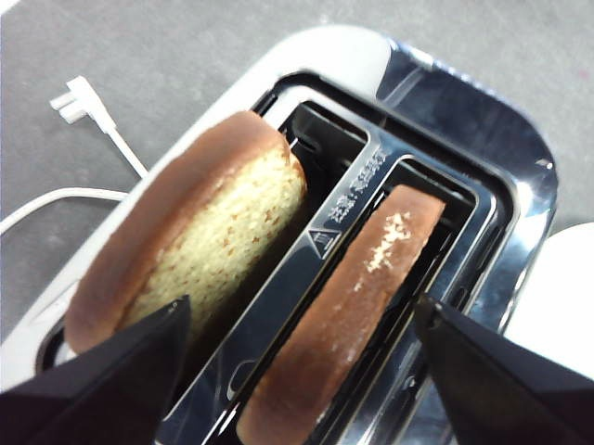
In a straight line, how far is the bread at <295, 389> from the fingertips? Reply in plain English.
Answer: My estimate: 26mm.
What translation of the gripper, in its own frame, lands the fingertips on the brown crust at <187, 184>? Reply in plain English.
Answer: Shift 37mm to the left, 36mm up and 14mm forward.
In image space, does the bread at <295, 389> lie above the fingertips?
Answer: No.
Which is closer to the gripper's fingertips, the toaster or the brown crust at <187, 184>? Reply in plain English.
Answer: The brown crust is the closer one.
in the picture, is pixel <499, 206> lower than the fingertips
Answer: No.
